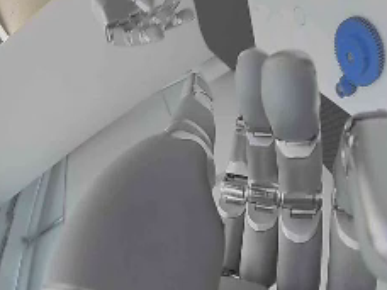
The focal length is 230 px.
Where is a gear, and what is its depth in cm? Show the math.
Location: (357, 46)
Edge pixels: (358, 15), (361, 87)
Span in pixels = sqrt((361 - 358)^2 + (87 - 15)^2) = 72 px
Physical span: about 6.0 cm
Distance = focal length * physical span / span in pixels = 230 * 6.0 / 72 = 19.2 cm
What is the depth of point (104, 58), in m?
1.220
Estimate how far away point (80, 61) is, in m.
1.154
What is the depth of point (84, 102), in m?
1.271
